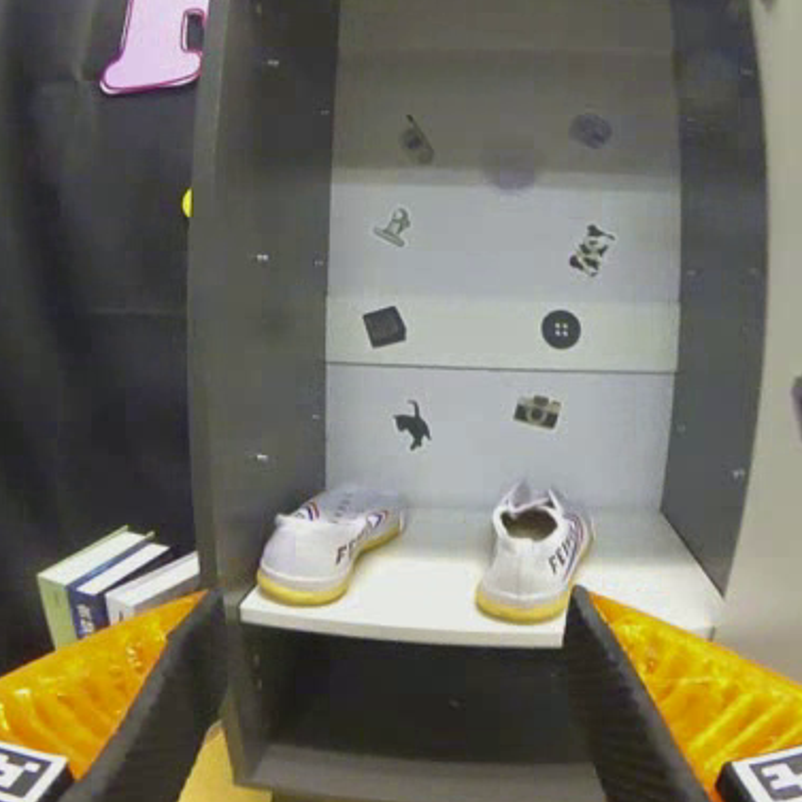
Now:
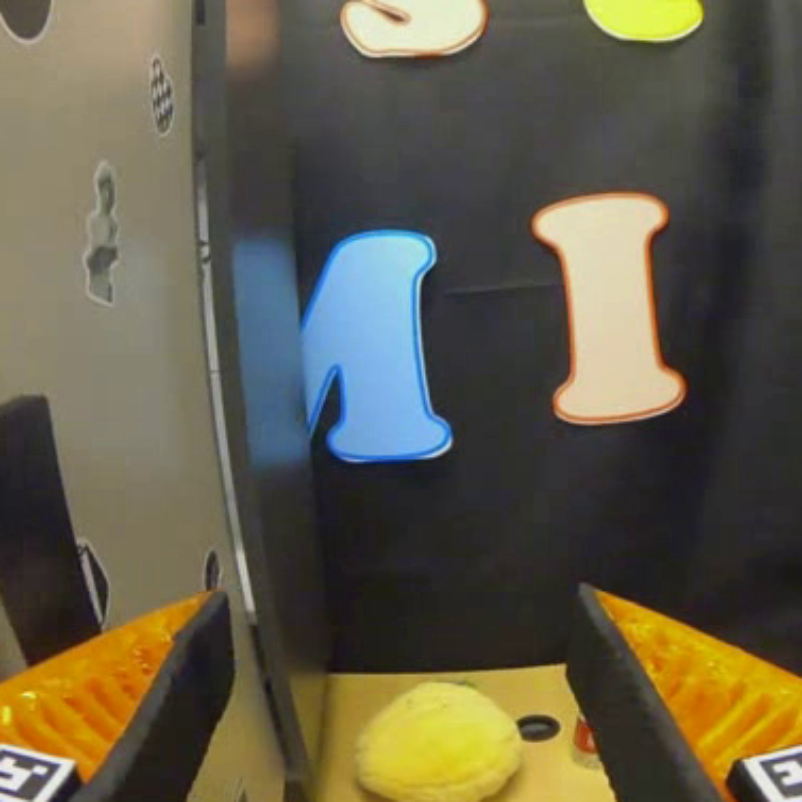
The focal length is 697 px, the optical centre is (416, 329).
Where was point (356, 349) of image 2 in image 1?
hidden
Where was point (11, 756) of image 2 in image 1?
on the gripper
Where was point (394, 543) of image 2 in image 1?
hidden
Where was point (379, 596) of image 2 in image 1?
hidden
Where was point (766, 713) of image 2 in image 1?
on the gripper
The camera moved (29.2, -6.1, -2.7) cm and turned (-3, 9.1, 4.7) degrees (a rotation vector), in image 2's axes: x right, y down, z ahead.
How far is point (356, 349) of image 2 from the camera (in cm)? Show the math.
Same point in image 1: hidden, so can't triangulate
Depth by eye ≈ 77.9 cm
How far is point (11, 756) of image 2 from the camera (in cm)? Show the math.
Same point in image 1: it moves with the camera, so can't triangulate
Depth by eye ≈ 6.5 cm
